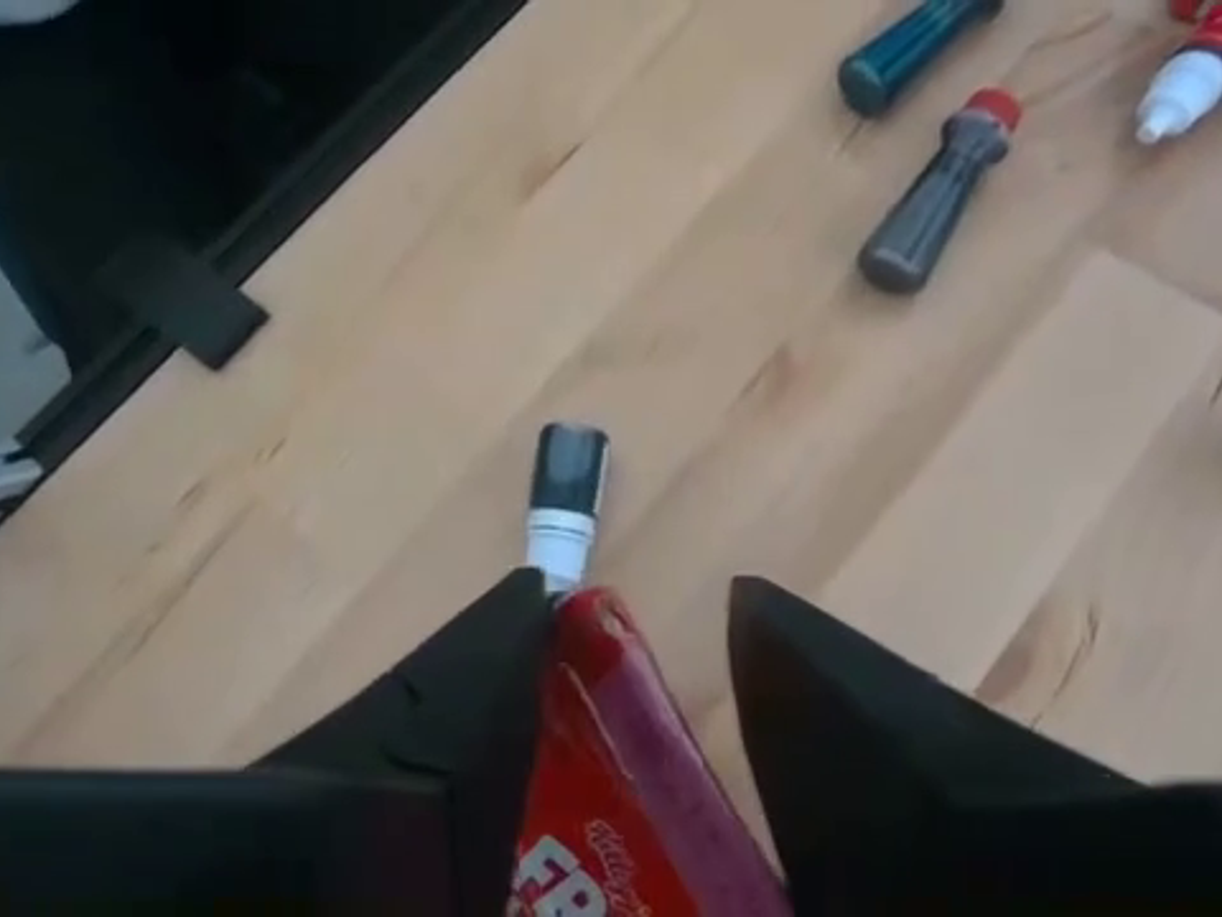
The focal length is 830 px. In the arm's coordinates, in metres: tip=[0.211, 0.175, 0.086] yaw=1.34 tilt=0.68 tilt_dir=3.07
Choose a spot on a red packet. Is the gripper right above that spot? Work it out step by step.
Red packet: at (612, 747)
Spot straight below the gripper: (670, 665)
Error right in the image ≈ -0.005 m
Error up in the image ≈ -0.018 m
Image right, in the arm's axes = (cos(yaw), sin(yaw)) = (cos(1.34), sin(1.34)) = (0.229, 0.973)
Image up, in the arm's axes = (-sin(yaw), cos(yaw)) = (-0.973, 0.229)
Move = error right × image right + error up × image up = -0.005 × (0.229, 0.973) + (-0.018) × (-0.973, 0.229) = (0.016, -0.009) m
Goal = tip + move = (0.211, 0.175) + (0.016, -0.009) = (0.227, 0.166) m
Distance to move = √(0.016² + (-0.009)²) = 0.018 m
Lined up (within 0.02 m)? 0.018 < 0.02, so yes
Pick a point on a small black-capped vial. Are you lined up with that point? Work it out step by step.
Small black-capped vial: at (566, 492)
Spot straight below the gripper: (670, 665)
Error right in the image ≈ -0.025 m
Error up in the image ≈ 0.041 m
Image right, in the arm's axes = (cos(yaw), sin(yaw)) = (cos(1.34), sin(1.34)) = (0.229, 0.973)
Image up, in the arm's axes = (-sin(yaw), cos(yaw)) = (-0.973, 0.229)
Move = error right × image right + error up × image up = -0.025 × (0.229, 0.973) + 0.041 × (-0.973, 0.229) = (-0.046, -0.015) m
Goal = tip + move = (0.211, 0.175) + (-0.046, -0.015) = (0.165, 0.160) m
Distance to move = √((-0.046)² + (-0.015)²) = 0.048 m
Lined up (within 0.02 m)? 0.048 ≥ 0.02, so no
